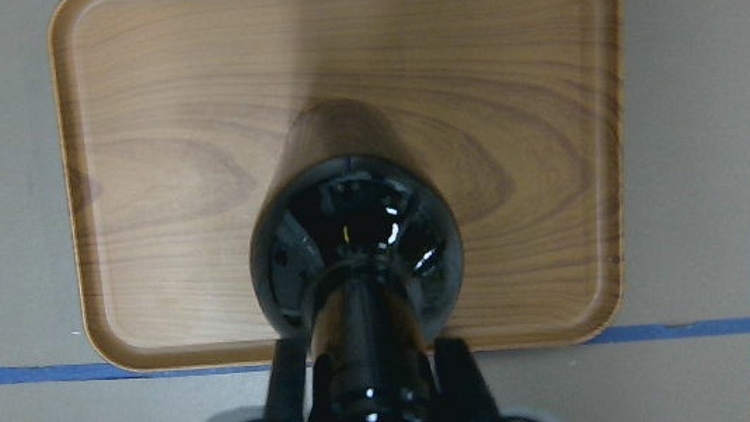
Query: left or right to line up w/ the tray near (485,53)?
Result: right
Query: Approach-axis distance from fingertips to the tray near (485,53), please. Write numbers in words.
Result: twenty-one centimetres
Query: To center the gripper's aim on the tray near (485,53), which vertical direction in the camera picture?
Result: up
